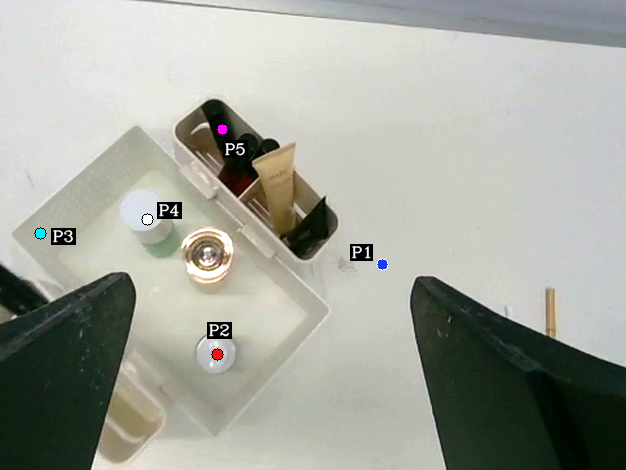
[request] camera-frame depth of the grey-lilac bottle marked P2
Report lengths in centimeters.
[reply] 33.5 centimeters
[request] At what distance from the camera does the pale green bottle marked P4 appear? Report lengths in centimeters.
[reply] 33.1 centimeters
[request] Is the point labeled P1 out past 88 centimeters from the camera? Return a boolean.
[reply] false
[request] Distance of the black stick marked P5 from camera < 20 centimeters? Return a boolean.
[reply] false
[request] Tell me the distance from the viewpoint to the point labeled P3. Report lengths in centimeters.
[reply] 36.6 centimeters
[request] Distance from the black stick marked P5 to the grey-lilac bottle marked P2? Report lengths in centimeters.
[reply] 15.1 centimeters
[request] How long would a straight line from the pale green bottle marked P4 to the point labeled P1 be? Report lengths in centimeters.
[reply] 23.1 centimeters
